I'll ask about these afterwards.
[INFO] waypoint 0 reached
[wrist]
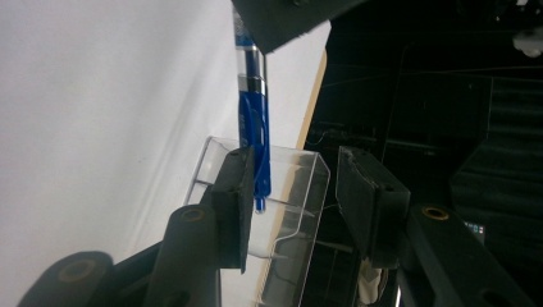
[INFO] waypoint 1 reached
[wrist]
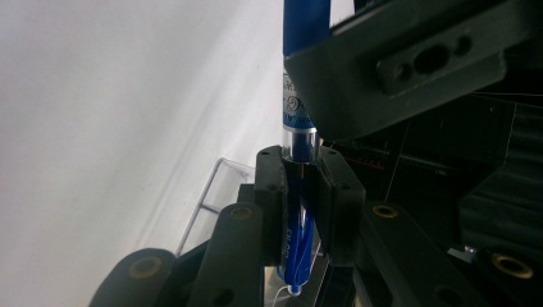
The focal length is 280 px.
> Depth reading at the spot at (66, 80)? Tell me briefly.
The depth of the spot at (66, 80) is 4.7 inches.
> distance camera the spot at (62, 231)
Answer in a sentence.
The camera is separated from the spot at (62, 231) by 5.3 inches.
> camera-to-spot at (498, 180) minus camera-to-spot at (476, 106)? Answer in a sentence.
The range offset of the spot at (498, 180) beyond the spot at (476, 106) is 13.4 inches.
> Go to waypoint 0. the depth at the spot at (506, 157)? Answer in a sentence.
The distance between the lens and the spot at (506, 157) is 76.8 inches.
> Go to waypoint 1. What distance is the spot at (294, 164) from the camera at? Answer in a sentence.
The distance between the lens and the spot at (294, 164) is 3.5 inches.
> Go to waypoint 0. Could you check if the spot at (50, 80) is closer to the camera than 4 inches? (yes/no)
No.
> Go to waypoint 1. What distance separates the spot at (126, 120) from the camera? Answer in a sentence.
Along the camera's viewing axis, the spot at (126, 120) is 5.9 inches out.
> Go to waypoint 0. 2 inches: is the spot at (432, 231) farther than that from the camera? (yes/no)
Yes.
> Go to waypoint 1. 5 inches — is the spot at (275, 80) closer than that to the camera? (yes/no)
No.
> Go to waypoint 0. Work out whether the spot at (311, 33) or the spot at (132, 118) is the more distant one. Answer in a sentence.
Between the spot at (311, 33) and the spot at (132, 118), the object deeper in the scene is the spot at (311, 33).
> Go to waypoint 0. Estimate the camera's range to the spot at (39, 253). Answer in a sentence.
By my estimate, the spot at (39, 253) is 5.5 inches from the camera.
